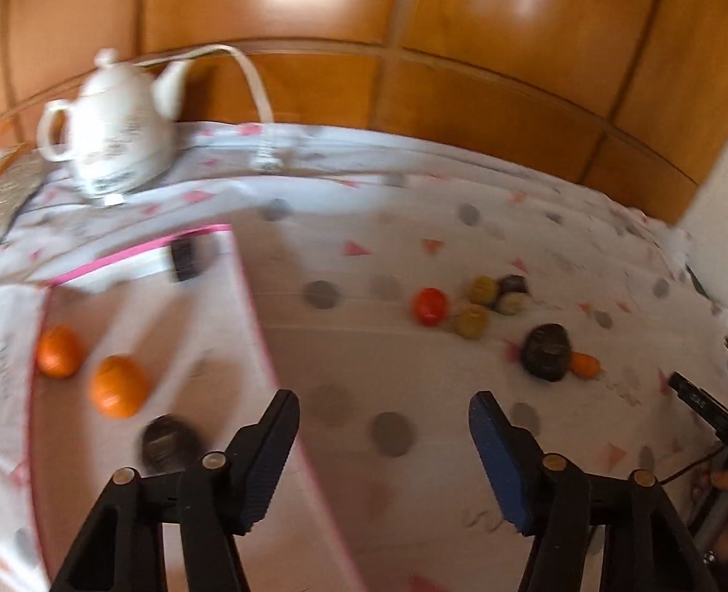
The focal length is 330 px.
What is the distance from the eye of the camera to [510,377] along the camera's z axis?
0.768 ft

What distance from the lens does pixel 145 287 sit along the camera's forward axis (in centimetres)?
23.6

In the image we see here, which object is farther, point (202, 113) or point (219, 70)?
point (202, 113)

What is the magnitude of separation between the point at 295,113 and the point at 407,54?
178mm

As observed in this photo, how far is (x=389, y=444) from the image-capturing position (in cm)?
18.7

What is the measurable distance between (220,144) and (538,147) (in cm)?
49.2

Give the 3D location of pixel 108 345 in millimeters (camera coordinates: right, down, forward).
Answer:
(-198, 36, 195)

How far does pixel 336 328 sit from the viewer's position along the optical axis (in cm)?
23.9

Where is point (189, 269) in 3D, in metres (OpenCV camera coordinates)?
(-0.136, -0.022, 0.230)

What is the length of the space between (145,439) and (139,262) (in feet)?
0.53

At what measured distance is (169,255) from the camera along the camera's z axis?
0.724 feet

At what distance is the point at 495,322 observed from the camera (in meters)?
0.27

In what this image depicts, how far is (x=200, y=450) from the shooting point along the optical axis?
0.15 m

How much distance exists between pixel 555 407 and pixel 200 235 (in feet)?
1.05

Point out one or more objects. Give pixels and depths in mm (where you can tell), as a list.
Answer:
- white teapot (118, 134)
- red fruit (429, 306): 247 mm
- pink-rimmed white tray (211, 319): 225 mm
- cable (257, 96)
- dark avocado (547, 352): 231 mm
- wooden wardrobe (440, 16)

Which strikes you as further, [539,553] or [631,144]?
[631,144]

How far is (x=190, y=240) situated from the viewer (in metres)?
0.23

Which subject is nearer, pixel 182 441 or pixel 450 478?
pixel 182 441
